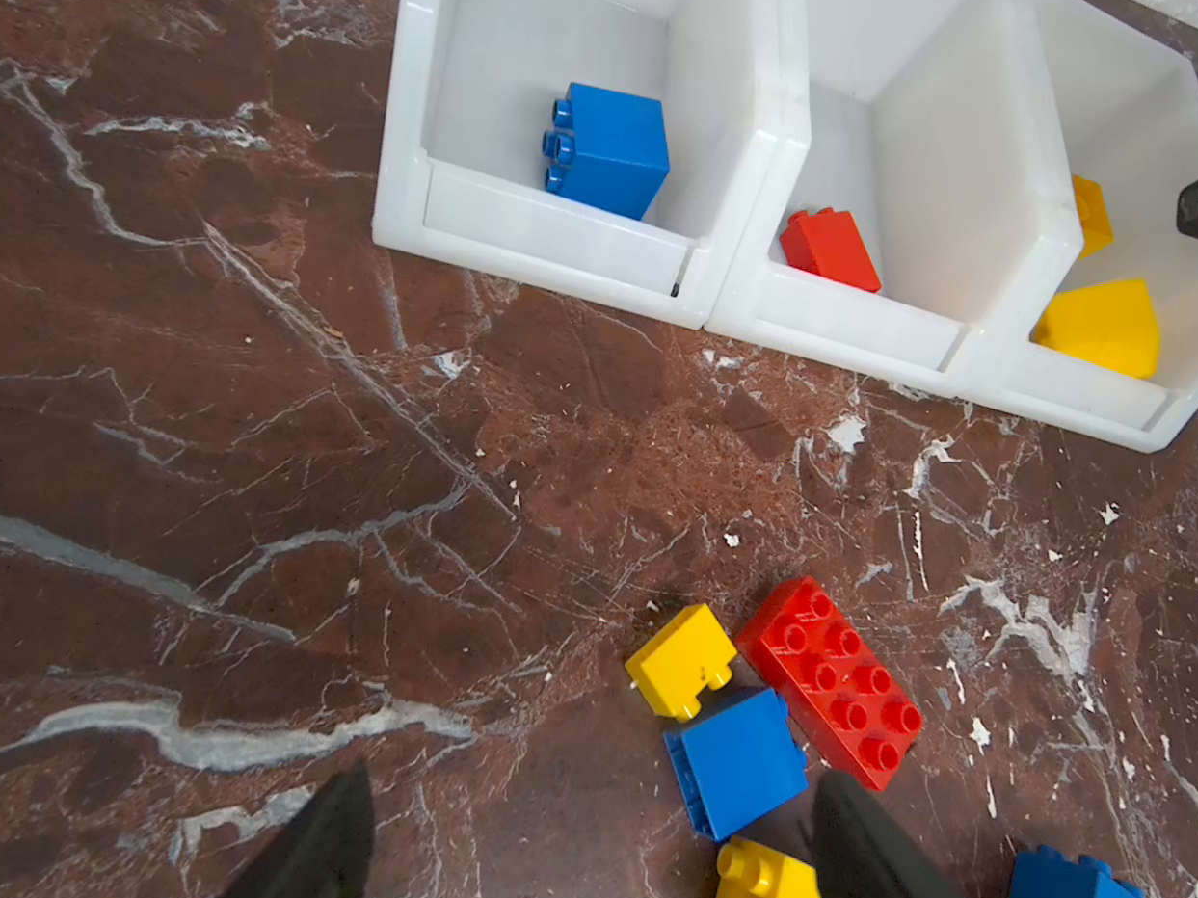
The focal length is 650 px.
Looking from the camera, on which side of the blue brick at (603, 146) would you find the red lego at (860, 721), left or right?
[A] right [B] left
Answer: [A] right
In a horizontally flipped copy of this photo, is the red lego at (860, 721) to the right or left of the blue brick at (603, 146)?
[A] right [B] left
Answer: [B] left
